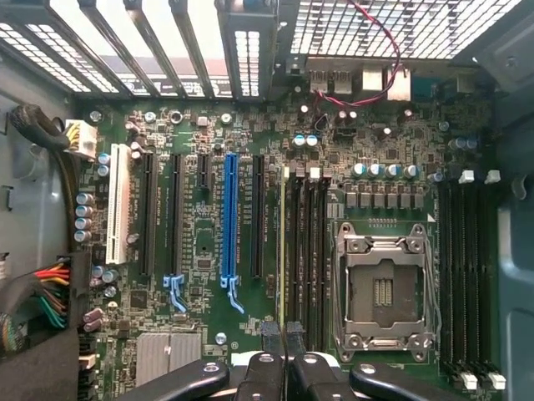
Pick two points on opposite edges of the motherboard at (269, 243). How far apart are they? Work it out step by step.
Real size ≈ 30.6 cm
Opposite edges: (89, 250), (490, 235)
Apparent size = √((490 − 89)² + (250 − 235)²) = 401 px
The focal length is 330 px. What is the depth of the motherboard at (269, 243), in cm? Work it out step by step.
Distance from the camera = focal length × real size / apparent size = 330 × 30.6 / 401 = 25.2 cm
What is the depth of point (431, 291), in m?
0.245
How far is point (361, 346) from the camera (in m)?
0.241
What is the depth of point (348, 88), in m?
0.243
